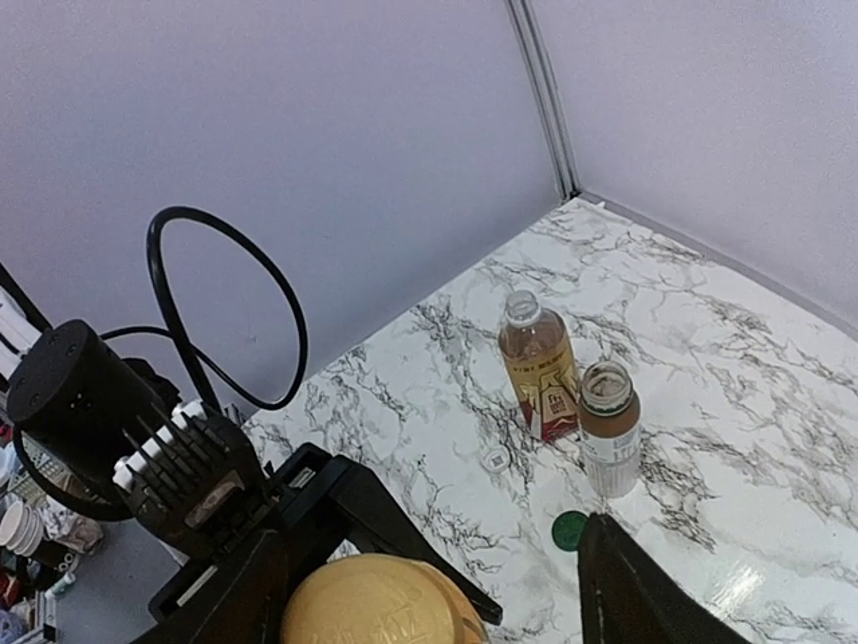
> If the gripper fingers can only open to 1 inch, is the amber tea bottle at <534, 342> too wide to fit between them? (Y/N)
Y
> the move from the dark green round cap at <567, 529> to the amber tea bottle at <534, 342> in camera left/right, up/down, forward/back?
Left by 1.6 inches, up by 7.1 inches, forward by 0.0 inches
